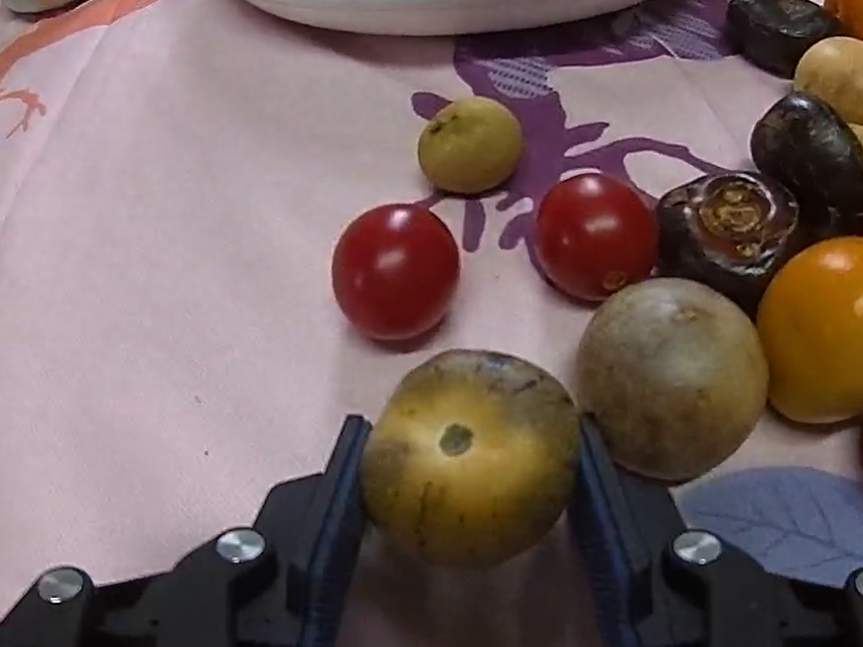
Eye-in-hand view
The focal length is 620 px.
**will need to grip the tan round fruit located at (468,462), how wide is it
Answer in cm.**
Roughly 4 centimetres.

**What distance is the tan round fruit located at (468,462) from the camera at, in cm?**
Roughly 10 centimetres.

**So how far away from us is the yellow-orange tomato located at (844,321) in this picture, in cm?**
Maybe 10 centimetres.

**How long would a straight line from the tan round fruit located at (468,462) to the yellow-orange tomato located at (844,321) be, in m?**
About 0.07 metres, straight-line.

